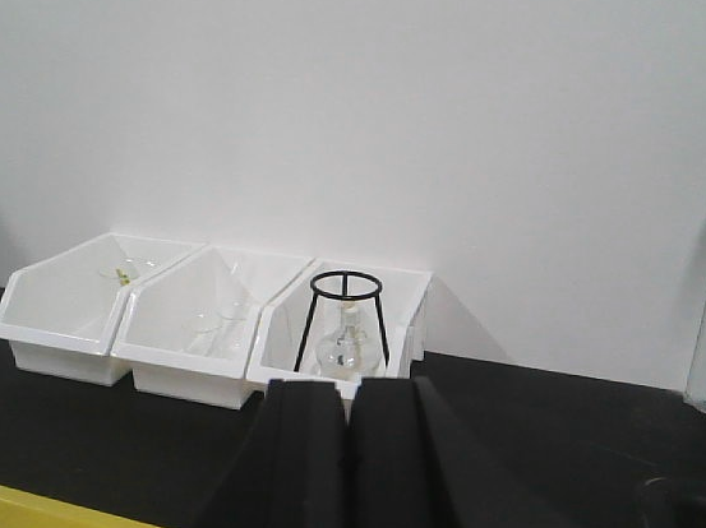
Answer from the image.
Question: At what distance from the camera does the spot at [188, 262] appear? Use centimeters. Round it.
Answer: 81

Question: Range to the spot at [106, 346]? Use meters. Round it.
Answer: 0.68

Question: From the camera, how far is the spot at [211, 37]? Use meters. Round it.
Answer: 0.78

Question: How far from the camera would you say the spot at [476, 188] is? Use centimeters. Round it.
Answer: 76

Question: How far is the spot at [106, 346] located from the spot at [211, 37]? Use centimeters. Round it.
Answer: 40

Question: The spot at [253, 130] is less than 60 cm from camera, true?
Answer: no

